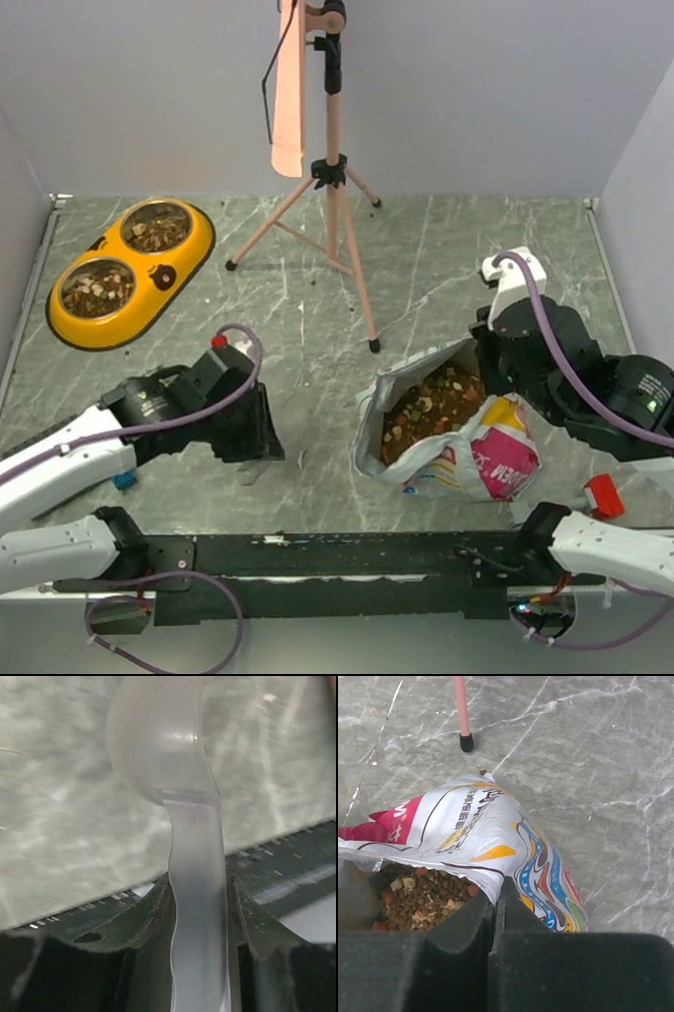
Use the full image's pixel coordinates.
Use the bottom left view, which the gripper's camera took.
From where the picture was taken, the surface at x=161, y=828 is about 10.4 in away.
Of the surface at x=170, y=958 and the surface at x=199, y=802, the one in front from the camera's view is the surface at x=170, y=958.
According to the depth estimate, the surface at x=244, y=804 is 11.0 in from the camera.
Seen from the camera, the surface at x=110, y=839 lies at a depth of 10.0 in.
